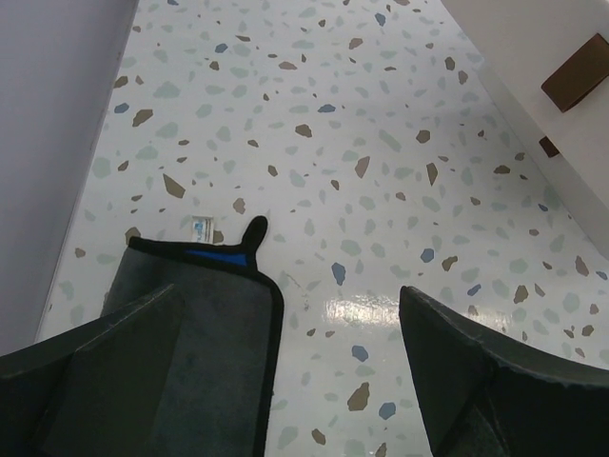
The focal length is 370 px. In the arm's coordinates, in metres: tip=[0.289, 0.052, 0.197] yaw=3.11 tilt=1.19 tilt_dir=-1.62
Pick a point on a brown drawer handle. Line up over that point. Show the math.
Brown drawer handle: pixel (584, 70)
Where the gripper would land: (290, 333)
Offset right in the image: about 0.152 m
Offset up in the image: about 0.117 m
Image right, in the arm's axes = (cos(yaw), sin(yaw)) = (cos(3.11), sin(3.11)) = (-1.000, 0.032)
Image up, in the arm's axes = (-sin(yaw), cos(yaw)) = (-0.032, -1.000)
Move = offset right * image right + offset up * image up = 0.152 * (-1.000, 0.032) + 0.117 * (-0.032, -1.000) = (-0.156, -0.112) m
New position = tip + move = (0.289, 0.052) + (-0.156, -0.112) = (0.133, -0.060) m
Length of the move = sqrt((-0.156)^2 + (-0.112)^2) = 0.192 m
Lined up to begin with (within 0.02 m)? 0.192 >= 0.02, so no
